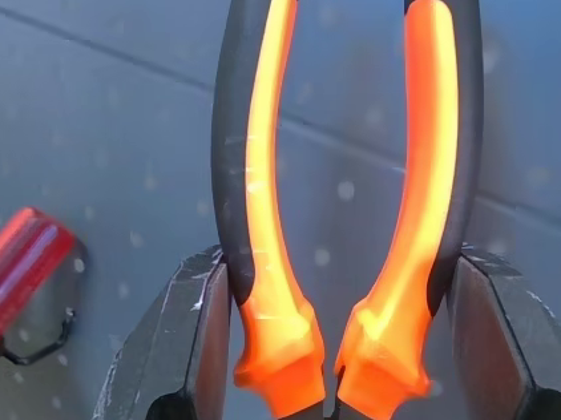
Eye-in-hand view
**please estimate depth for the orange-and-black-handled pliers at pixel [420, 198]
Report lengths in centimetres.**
11.8

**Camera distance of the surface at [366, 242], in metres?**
0.172

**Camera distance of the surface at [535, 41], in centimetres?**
14.3

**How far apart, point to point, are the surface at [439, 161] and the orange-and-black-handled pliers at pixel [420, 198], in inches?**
0.4

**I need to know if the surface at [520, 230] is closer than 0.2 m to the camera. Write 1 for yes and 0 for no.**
1

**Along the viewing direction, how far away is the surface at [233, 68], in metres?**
0.115

